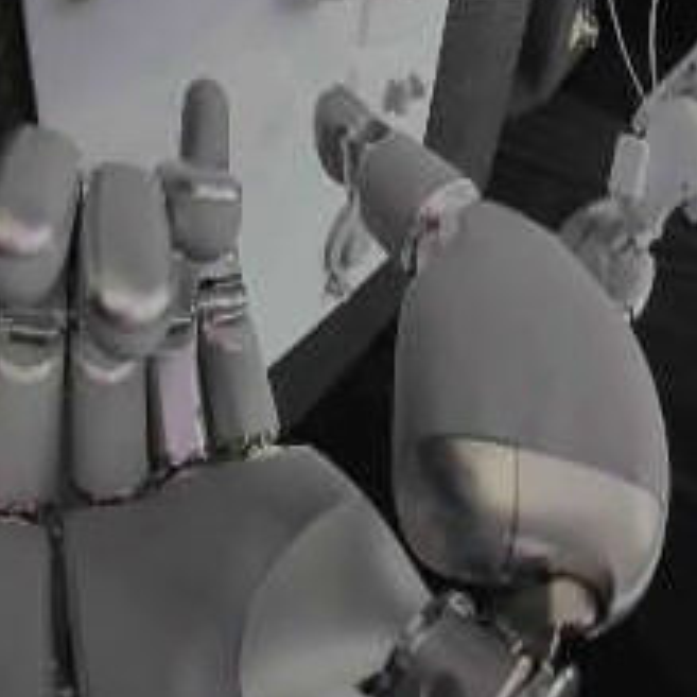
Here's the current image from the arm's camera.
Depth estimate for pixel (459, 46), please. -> The camera is 432 millimetres from pixel (459, 46).
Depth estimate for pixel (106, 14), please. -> The camera is 127 millimetres from pixel (106, 14).
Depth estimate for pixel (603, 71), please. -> The camera is 2291 millimetres from pixel (603, 71).
